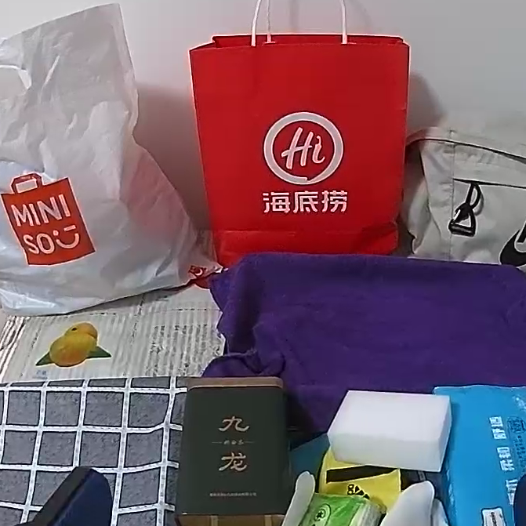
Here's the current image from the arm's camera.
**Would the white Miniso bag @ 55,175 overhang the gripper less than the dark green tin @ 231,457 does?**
No.

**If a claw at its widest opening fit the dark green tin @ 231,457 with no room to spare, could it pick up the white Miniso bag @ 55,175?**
No.

